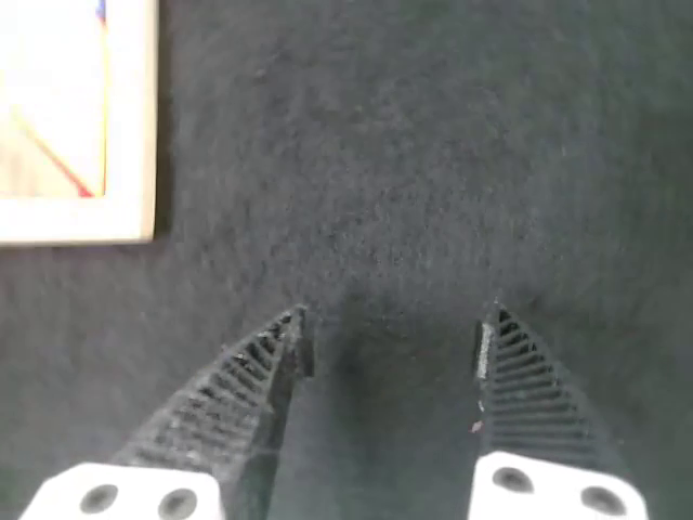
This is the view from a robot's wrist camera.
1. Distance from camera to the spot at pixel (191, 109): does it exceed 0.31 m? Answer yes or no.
No.
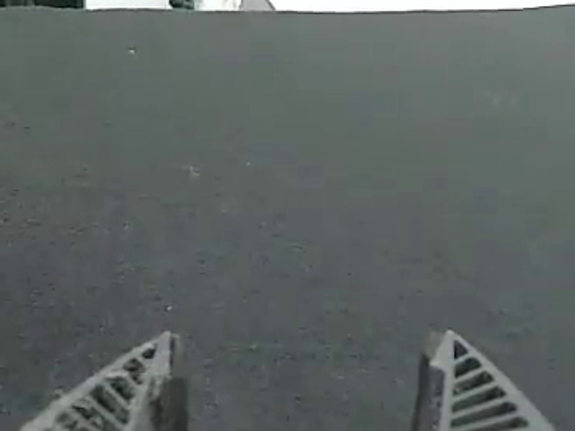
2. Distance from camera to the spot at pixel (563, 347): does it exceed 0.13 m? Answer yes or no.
Yes.
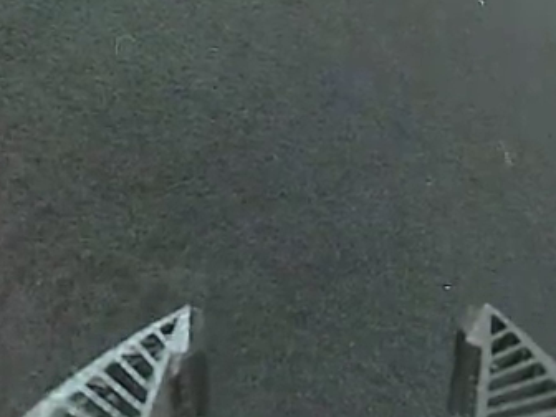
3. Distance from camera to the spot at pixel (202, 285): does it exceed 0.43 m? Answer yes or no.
No.
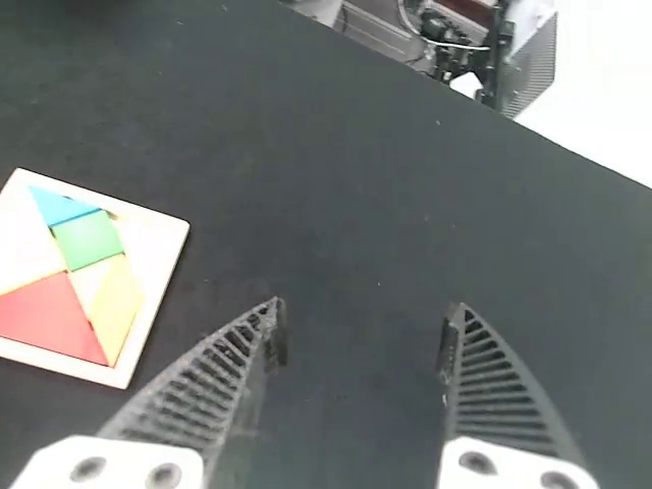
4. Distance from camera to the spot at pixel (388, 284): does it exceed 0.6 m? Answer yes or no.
No.
